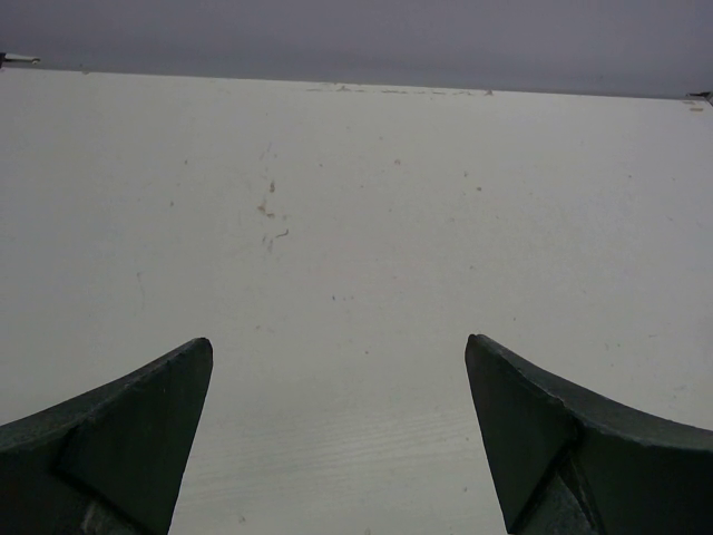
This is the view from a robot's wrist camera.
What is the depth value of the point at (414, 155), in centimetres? It's roughly 56.0 cm from the lens.
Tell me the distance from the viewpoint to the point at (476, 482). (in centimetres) Roughly 35.4 cm.
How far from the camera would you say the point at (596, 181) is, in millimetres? It's about 596 mm away.
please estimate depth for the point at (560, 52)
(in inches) Approximately 27.0 in.
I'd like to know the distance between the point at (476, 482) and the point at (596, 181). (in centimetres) It comes to 44.7 cm.
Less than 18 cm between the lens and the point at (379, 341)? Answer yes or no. No.
